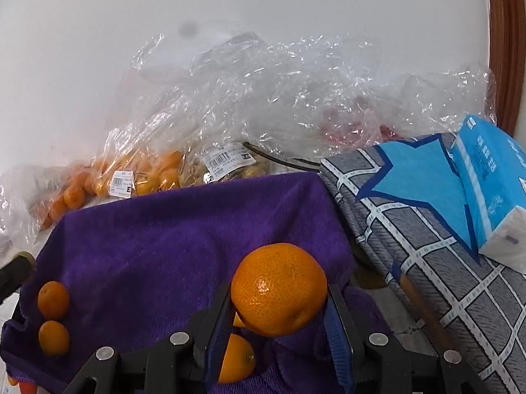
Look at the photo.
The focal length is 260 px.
Prompt: What width must the gripper clear to close on the large mandarin at pixel (279, 289)?
Response: ~1.6 inches

Prompt: What distance separates the orange fruit at pixel (238, 358) from the camera?
Response: ~4.9 inches

Prompt: Distance of the large mandarin at pixel (279, 289) from the lens?
Response: ~3.8 inches

